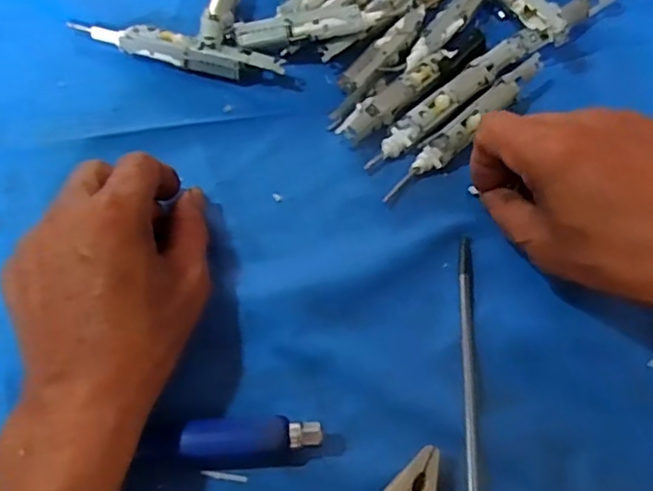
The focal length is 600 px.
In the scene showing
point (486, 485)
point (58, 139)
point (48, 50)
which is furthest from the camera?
point (48, 50)

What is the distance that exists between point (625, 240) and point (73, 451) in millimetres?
247

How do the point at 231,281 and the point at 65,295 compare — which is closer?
the point at 65,295

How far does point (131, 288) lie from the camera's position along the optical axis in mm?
260

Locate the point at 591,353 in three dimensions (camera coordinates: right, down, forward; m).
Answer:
(0.141, 0.058, 0.318)

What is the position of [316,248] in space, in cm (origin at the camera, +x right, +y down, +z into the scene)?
(-0.6, 0.2, 34.1)

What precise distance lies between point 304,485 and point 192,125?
8.74 inches

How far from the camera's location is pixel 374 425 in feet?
0.968

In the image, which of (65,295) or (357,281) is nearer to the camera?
(65,295)

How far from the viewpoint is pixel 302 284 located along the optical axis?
0.328 meters

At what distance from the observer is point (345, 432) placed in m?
0.294

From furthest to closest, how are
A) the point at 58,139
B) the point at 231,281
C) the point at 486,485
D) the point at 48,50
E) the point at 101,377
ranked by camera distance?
the point at 48,50 → the point at 58,139 → the point at 231,281 → the point at 486,485 → the point at 101,377

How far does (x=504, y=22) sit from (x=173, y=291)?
1.035ft

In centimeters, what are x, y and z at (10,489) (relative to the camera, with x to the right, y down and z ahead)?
(-11.9, 9.2, 22.6)

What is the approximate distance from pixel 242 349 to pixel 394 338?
0.080 metres

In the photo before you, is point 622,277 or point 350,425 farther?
point 350,425

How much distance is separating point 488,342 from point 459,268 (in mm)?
45

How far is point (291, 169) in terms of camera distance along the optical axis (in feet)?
1.206

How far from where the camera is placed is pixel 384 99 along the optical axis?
37.2 centimetres

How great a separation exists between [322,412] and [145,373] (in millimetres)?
90

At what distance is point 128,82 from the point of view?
391 mm

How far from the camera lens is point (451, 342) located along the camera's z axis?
31.2 cm

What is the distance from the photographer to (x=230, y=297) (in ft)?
1.041
